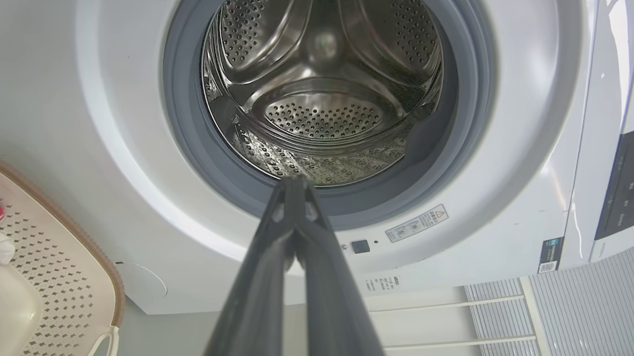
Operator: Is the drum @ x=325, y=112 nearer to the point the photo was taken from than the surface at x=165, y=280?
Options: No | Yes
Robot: No
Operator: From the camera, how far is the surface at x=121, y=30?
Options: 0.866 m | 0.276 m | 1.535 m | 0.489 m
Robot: 0.276 m
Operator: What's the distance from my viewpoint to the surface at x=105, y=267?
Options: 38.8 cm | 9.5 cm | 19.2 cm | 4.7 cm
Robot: 38.8 cm
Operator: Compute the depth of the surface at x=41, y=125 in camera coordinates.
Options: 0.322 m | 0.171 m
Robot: 0.322 m
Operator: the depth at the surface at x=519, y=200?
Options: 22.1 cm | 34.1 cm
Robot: 34.1 cm
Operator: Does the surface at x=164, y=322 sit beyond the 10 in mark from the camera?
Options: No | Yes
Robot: Yes
